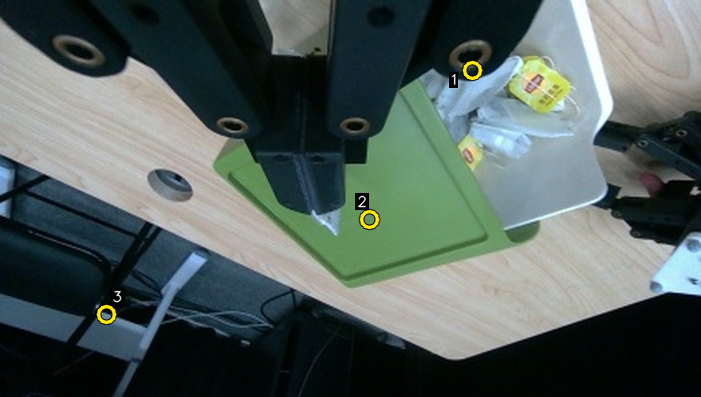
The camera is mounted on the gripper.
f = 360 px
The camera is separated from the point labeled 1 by 6.0 cm.
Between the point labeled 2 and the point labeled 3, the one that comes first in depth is the point labeled 2.
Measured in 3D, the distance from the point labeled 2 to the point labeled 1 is 16.2 cm.
